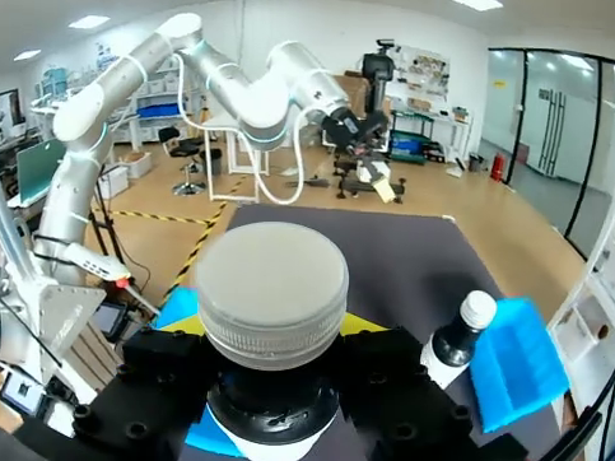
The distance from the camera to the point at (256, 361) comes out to 0.06 m.
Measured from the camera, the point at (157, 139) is 3.84 m away.
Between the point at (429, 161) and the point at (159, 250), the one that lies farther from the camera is the point at (429, 161).
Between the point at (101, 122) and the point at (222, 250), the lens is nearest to the point at (222, 250).
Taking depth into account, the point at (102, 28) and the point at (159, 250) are 5.09 m apart.
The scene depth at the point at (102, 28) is 2.90 m.
